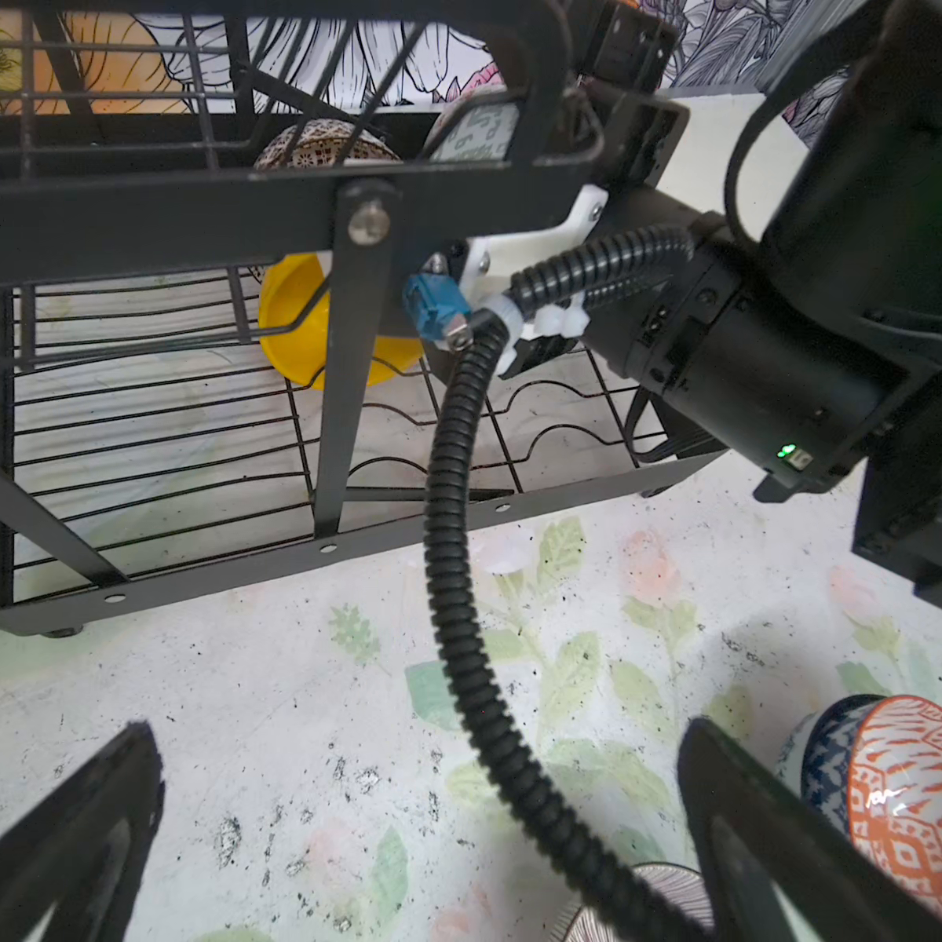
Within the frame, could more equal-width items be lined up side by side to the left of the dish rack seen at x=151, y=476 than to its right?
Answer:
no
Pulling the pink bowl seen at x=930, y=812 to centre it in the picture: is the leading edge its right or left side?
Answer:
left
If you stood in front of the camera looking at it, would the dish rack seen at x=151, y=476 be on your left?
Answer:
no
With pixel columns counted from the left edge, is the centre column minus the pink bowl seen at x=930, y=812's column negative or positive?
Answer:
negative
